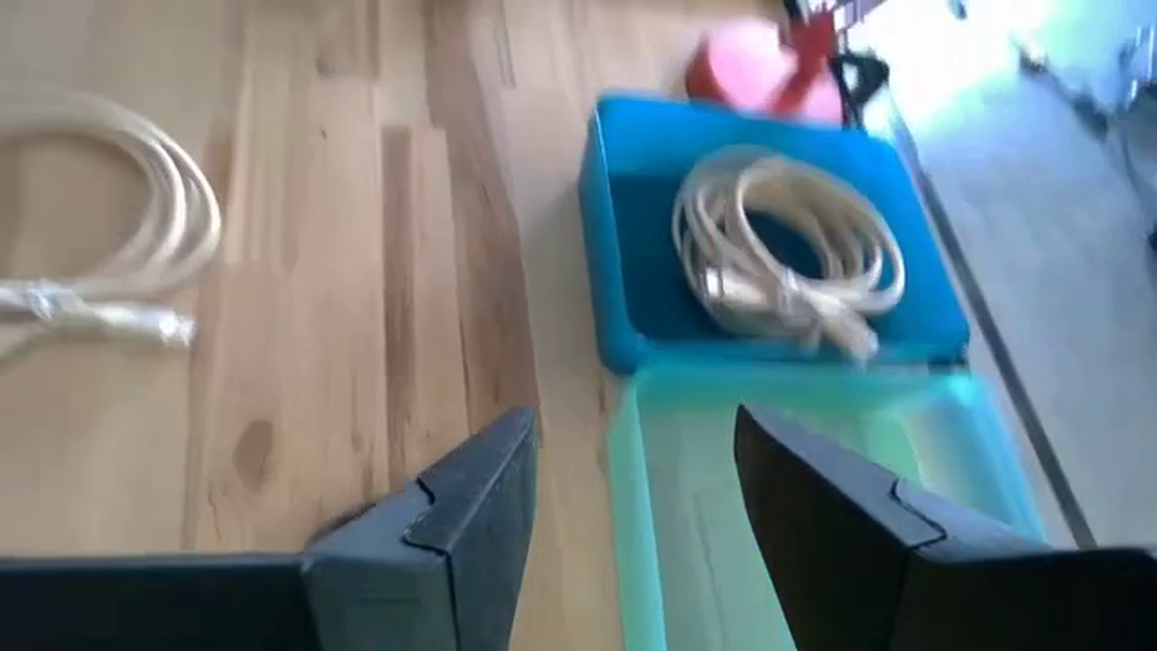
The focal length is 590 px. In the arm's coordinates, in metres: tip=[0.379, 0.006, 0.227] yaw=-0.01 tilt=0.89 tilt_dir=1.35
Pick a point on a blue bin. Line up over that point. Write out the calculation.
Blue bin: at (653, 136)
Going straight down, the gripper lands at: (497, 570)
Offset right in the picture ≈ 0.082 m
Offset up in the picture ≈ 0.281 m
Picture right, in the arm's axes = (cos(yaw), sin(yaw)) = (cos(-0.01), sin(-0.01)) = (1.000, -0.010)
Picture up, in the arm's axes = (-sin(yaw), cos(yaw)) = (0.010, 1.000)
Move = offset right * picture right + offset up * picture up = 0.082 * (1.000, -0.010) + 0.281 * (0.010, 1.000) = (0.085, 0.280) m
Goal = tip + move = (0.379, 0.006) + (0.085, 0.280) = (0.464, 0.286) m
Distance to move = sqrt(0.085^2 + 0.280^2) = 0.293 m
Lined up before moving (within 0.02 m)? 0.293 >= 0.02, so no
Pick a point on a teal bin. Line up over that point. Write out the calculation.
Teal bin: at (913, 418)
Going straight down, the gripper lands at: (497, 570)
Offset right in the picture ≈ 0.290 m
Offset up in the picture ≈ 0.108 m
Picture right, in the arm's axes = (cos(yaw), sin(yaw)) = (cos(-0.01), sin(-0.01)) = (1.000, -0.010)
Picture up, in the arm's axes = (-sin(yaw), cos(yaw)) = (0.010, 1.000)
Move = offset right * picture right + offset up * picture up = 0.290 * (1.000, -0.010) + 0.108 * (0.010, 1.000) = (0.291, 0.105) m
Goal = tip + move = (0.379, 0.006) + (0.291, 0.105) = (0.670, 0.111) m
Distance to move = sqrt(0.291^2 + 0.105^2) = 0.309 m
Lined up before moving (within 0.02 m)? 0.309 >= 0.02, so no
